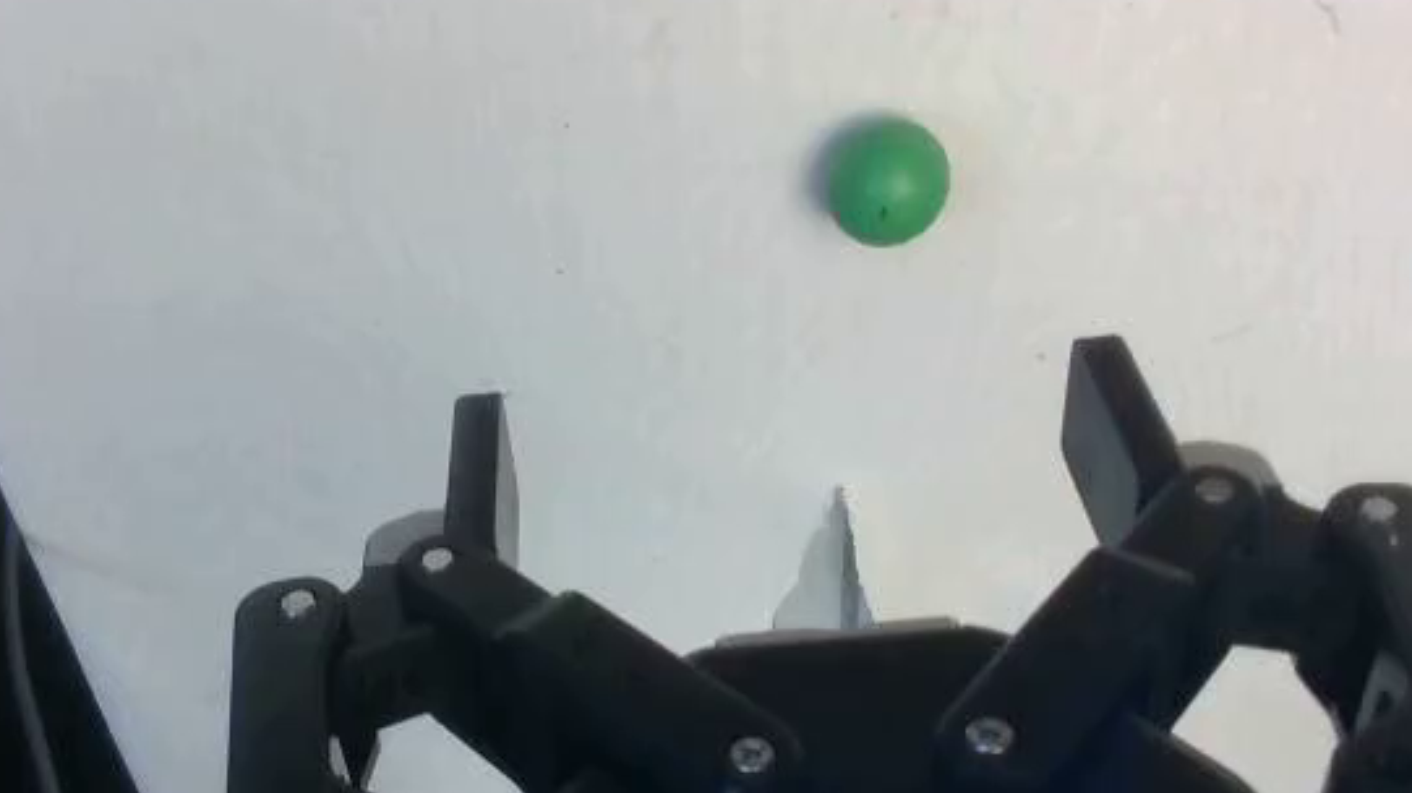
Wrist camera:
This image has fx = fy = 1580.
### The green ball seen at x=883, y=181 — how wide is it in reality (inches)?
1.6

